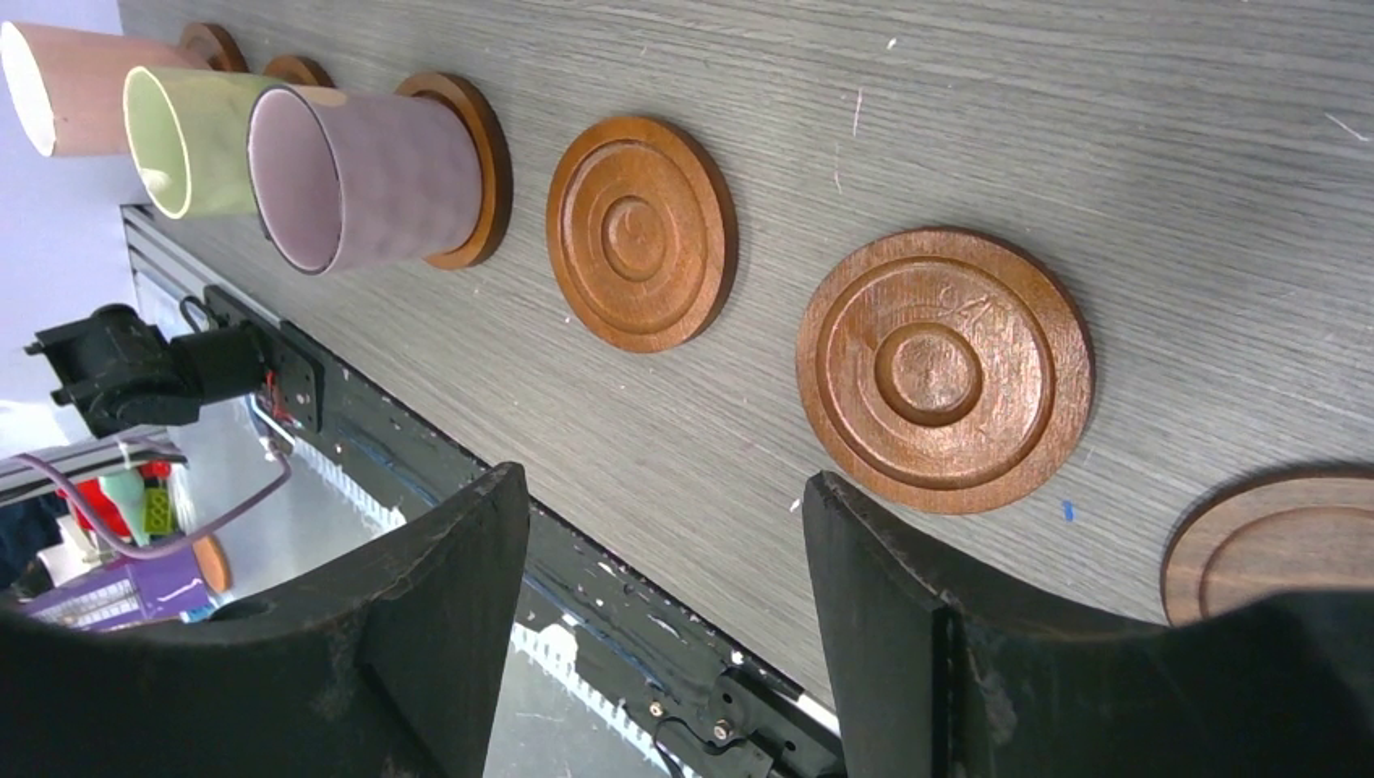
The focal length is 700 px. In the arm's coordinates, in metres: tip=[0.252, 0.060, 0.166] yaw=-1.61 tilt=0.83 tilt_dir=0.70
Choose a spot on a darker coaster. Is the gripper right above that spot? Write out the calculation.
Darker coaster: pixel (942, 341)
Going straight down, the gripper lands at: (904, 350)
Offset right in the image ≈ 0.014 m
Offset up in the image ≈ 0.006 m
Image right, in the arm's axes = (cos(yaw), sin(yaw)) = (cos(-1.61), sin(-1.61)) = (-0.039, -0.999)
Image up, in the arm's axes = (-sin(yaw), cos(yaw)) = (0.999, -0.039)
Move = offset right × image right + offset up × image up = 0.014 × (-0.039, -0.999) + 0.006 × (0.999, -0.039) = (0.005, -0.014) m
Target = tip + move = (0.252, 0.060) + (0.005, -0.014) = (0.257, 0.046) m
Length of the move = √(0.005² + (-0.014)²) = 0.015 m
Lined up (within 0.02 m)? 0.015 < 0.02, so yes
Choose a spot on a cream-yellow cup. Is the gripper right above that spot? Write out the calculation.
Cream-yellow cup: pixel (188, 106)
Going straight down, the gripper lands at: (904, 350)
Offset right in the image ≈ -0.397 m
Offset up in the image ≈ 0.105 m
Image right, in the arm's axes = (cos(yaw), sin(yaw)) = (cos(-1.61), sin(-1.61)) = (-0.039, -0.999)
Image up, in the arm's axes = (-sin(yaw), cos(yaw)) = (0.999, -0.039)
Move = offset right × image right + offset up × image up = -0.397 × (-0.039, -0.999) + 0.105 × (0.999, -0.039) = (0.120, 0.393) m
Target = tip + move = (0.252, 0.060) + (0.120, 0.393) = (0.372, 0.453) m
Length of the move = √(0.120² + 0.393²) = 0.411 m
Lined up (within 0.02 m)? 0.411 ≥ 0.02, so no
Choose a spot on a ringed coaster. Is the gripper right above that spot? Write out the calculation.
Ringed coaster: pixel (1280, 538)
Going straight down, the gripper lands at: (904, 350)
Offset right in the image ≈ 0.122 m
Offset up in the image ≈ -0.042 m
Image right, in the arm's axes = (cos(yaw), sin(yaw)) = (cos(-1.61), sin(-1.61)) = (-0.039, -0.999)
Image up, in the arm's axes = (-sin(yaw), cos(yaw)) = (0.999, -0.039)
Move = offset right × image right + offset up × image up = 0.122 × (-0.039, -0.999) + (-0.042) × (0.999, -0.039) = (-0.047, -0.120) m
Target = tip + move = (0.252, 0.060) + (-0.047, -0.120) = (0.205, -0.060) m
Length of the move = √((-0.047)² + (-0.120)²) = 0.129 m
Lined up (within 0.02 m)? 0.129 ≥ 0.02, so no
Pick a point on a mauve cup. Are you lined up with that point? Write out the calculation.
Mauve cup: pixel (365, 170)
Going straight down, the gripper lands at: (904, 350)
Offset right in the image ≈ -0.234 m
Offset up in the image ≈ 0.067 m
Image right, in the arm's axes = (cos(yaw), sin(yaw)) = (cos(-1.61), sin(-1.61)) = (-0.039, -0.999)
Image up, in the arm's axes = (-sin(yaw), cos(yaw)) = (0.999, -0.039)
Move = offset right × image right + offset up × image up = -0.234 × (-0.039, -0.999) + 0.067 × (0.999, -0.039) = (0.076, 0.231) m
Target = tip + move = (0.252, 0.060) + (0.076, 0.231) = (0.328, 0.291) m
Length of the move = √(0.076² + 0.231²) = 0.243 m
Lined up (within 0.02 m)? 0.243 ≥ 0.02, so no
